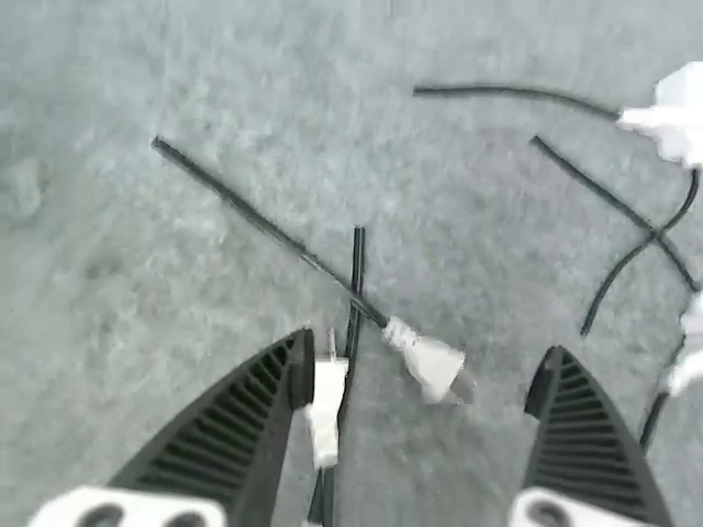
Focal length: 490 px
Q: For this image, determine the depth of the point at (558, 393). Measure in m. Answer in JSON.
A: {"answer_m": 0.105}
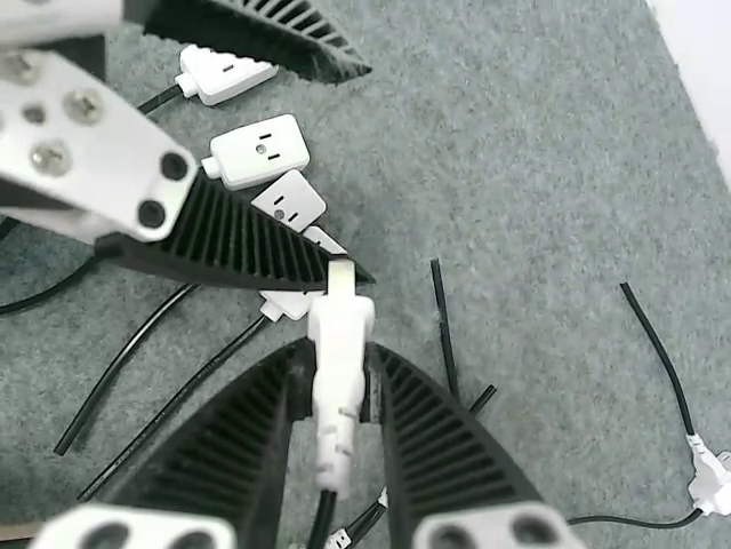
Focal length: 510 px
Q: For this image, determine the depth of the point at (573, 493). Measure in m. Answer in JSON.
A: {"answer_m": 0.354}
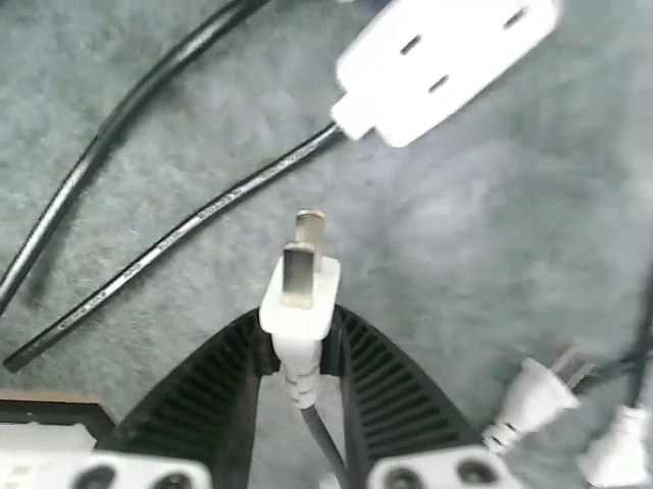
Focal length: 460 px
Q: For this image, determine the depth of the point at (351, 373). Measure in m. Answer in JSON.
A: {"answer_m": 0.106}
